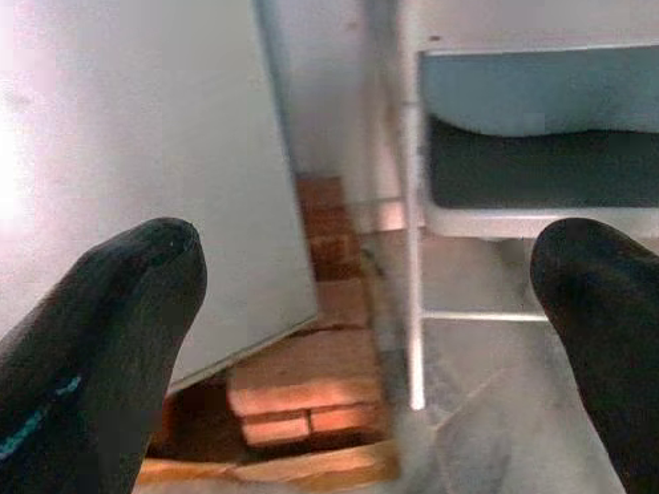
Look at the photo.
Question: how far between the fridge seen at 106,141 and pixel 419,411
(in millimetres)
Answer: 651 mm

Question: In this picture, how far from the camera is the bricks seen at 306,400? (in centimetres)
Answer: 75.9 cm

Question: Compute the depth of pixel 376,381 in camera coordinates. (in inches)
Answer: 30.4 in

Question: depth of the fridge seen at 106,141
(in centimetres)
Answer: 51.1 cm

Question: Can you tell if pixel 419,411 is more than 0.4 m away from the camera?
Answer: Yes

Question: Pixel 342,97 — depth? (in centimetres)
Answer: 102.7 cm

